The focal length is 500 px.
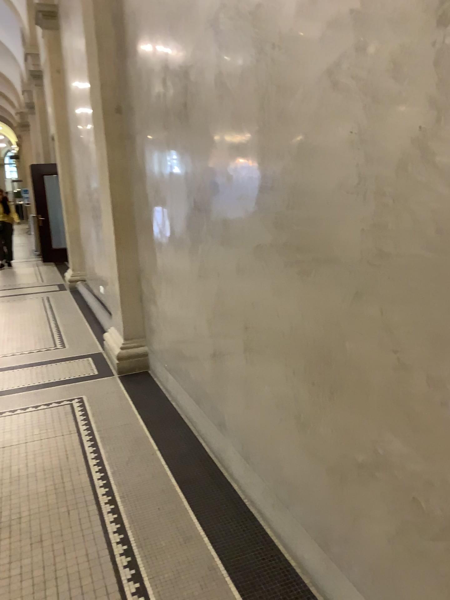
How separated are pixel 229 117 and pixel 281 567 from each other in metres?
1.88

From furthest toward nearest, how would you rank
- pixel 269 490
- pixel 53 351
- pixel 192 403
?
pixel 53 351 → pixel 192 403 → pixel 269 490

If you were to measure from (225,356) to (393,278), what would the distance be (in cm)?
134

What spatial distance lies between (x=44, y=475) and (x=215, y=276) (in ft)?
4.84

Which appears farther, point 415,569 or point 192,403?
point 192,403

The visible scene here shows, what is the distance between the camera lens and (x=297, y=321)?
5.88ft

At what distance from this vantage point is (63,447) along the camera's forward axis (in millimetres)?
3068

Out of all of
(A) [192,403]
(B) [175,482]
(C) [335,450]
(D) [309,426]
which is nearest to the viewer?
(C) [335,450]

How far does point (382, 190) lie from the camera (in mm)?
1294

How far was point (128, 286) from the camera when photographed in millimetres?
4223

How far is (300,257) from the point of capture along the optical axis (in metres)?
1.73

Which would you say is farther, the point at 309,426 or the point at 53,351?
the point at 53,351

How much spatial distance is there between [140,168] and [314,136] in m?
2.44

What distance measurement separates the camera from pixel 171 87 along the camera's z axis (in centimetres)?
277

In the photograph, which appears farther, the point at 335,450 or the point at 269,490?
the point at 269,490

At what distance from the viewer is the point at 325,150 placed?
1505 millimetres

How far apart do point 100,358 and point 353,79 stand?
380 centimetres

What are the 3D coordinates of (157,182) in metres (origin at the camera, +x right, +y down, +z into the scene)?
(-0.45, -0.75, 3.26)

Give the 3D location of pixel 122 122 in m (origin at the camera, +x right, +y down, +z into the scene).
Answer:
(-0.83, -1.41, 4.00)

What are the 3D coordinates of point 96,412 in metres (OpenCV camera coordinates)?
(-0.92, 0.81, 3.55)

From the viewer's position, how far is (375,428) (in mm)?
1446

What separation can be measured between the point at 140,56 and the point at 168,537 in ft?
9.47

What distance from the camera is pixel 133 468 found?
9.18ft
